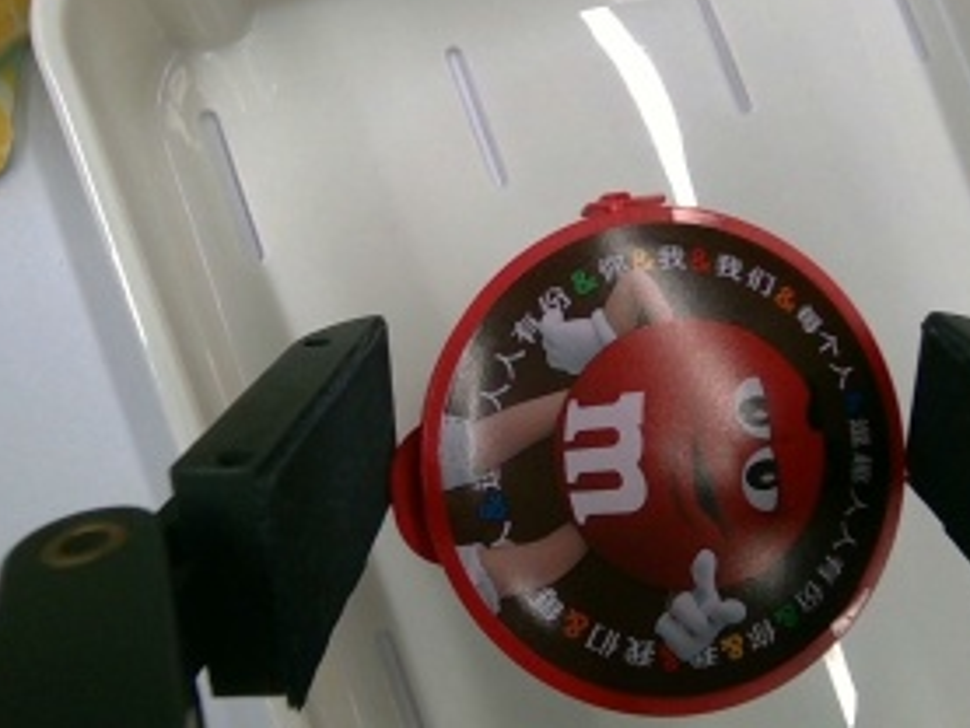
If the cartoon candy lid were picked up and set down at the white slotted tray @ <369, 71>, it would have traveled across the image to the left.
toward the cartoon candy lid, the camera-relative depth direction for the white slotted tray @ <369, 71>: closer
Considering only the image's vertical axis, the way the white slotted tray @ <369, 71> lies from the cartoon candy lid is up.
